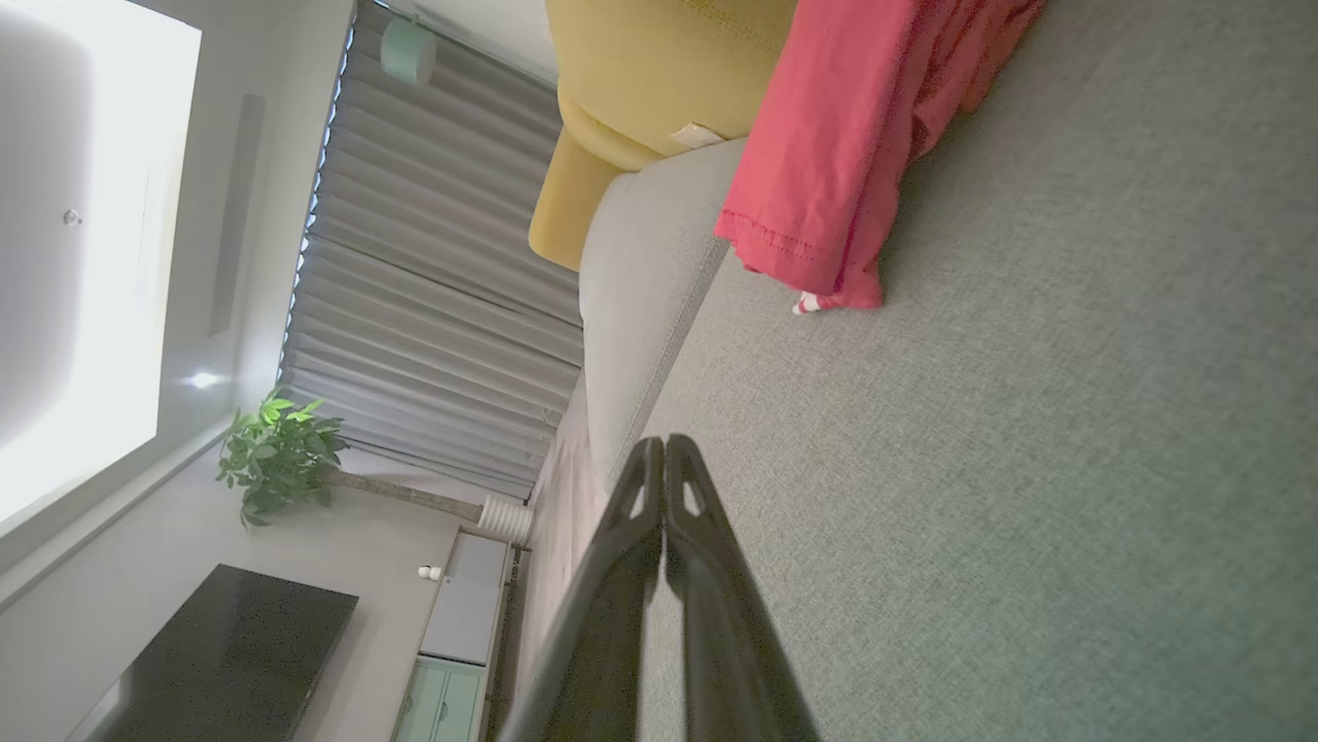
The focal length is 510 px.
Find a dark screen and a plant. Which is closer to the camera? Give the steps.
Dark screen: at (221, 661), depth ≈ 211.6 cm
Plant: at (273, 454), depth ≈ 300.8 cm
Compare the depths: 211.6 < 300.8
Closer: dark screen
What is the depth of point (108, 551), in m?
2.378
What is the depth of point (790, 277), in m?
0.207
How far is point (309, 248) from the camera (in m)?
3.476
